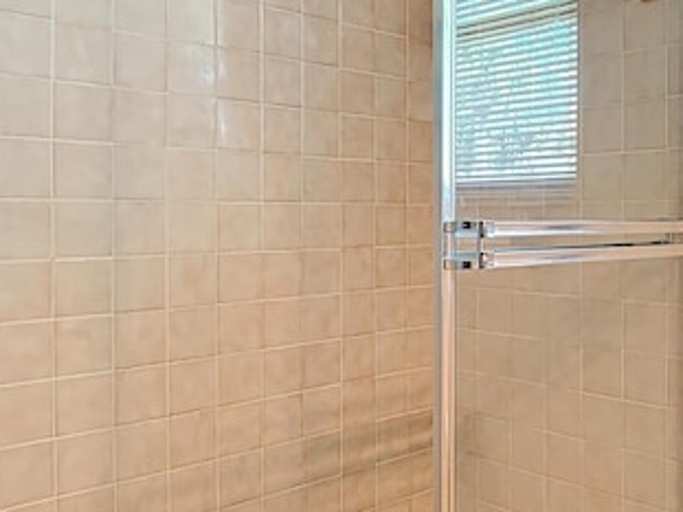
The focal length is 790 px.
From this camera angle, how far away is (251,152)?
1.71 metres

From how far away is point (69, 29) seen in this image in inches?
58.6

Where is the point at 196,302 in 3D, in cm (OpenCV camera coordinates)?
(-28, 9, 166)

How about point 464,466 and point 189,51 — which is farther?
point 189,51

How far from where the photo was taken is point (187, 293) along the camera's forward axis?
5.42 feet

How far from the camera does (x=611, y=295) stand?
1.32 m

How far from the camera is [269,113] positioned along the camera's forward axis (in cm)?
173

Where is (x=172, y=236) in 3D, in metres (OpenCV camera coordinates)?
(-0.33, -0.04, 1.63)

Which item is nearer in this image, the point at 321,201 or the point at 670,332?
the point at 670,332

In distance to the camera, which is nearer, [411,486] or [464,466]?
[464,466]

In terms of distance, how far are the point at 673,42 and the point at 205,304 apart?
1.06 meters

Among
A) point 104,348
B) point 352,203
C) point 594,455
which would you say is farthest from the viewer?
point 352,203

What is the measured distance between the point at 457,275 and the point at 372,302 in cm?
87

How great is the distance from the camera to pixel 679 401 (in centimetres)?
143

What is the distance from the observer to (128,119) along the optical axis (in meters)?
1.56

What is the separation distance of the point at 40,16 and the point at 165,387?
0.73 metres

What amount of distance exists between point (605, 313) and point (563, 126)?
0.35 meters

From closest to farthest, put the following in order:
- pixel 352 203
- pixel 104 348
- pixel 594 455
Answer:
pixel 594 455
pixel 104 348
pixel 352 203

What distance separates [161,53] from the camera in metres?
1.59

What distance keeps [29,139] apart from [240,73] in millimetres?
437

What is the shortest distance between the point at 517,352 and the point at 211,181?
0.77m

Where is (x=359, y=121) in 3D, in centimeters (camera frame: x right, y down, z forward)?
(5, -32, 188)

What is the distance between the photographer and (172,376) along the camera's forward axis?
1642mm
